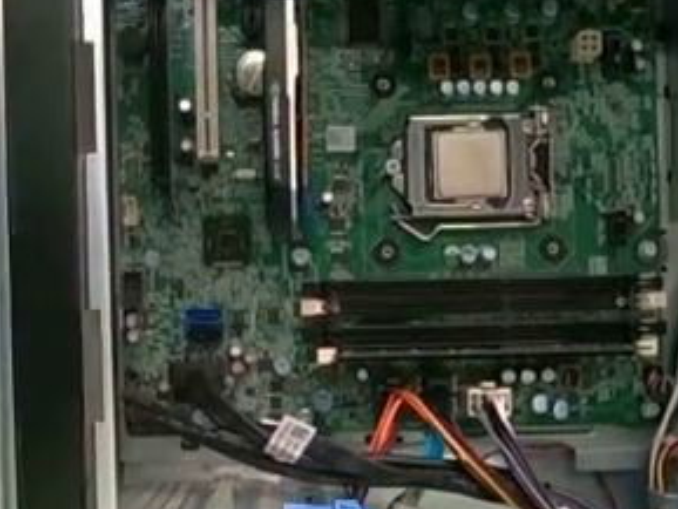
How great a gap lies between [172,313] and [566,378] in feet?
0.582

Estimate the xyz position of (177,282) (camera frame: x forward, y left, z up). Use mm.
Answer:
(411, 72, -13)

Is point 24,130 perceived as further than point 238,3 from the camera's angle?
No

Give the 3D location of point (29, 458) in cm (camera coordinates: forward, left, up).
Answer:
(24.8, 8.6, -5.6)

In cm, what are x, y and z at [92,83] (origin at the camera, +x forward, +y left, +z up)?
(26.5, 7.0, 4.8)

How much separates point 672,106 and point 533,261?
97 mm

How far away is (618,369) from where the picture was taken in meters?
0.424

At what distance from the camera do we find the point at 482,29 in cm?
43.2

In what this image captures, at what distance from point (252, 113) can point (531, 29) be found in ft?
0.430

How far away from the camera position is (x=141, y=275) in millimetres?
408

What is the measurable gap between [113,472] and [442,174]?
0.217 meters

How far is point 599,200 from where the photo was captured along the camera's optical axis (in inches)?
16.92

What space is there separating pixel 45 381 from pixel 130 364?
15.4 centimetres

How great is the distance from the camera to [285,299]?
1.358ft

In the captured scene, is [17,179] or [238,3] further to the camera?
[238,3]

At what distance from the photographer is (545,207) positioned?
42.3 centimetres

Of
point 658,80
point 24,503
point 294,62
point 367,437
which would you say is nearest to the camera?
point 24,503

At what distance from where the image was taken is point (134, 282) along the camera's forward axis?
400mm

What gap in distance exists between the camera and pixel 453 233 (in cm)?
42.3

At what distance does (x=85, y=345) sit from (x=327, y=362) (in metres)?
0.153

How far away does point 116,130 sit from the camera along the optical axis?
415 mm

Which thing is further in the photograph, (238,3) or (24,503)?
(238,3)

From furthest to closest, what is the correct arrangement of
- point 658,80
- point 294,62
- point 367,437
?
1. point 658,80
2. point 367,437
3. point 294,62
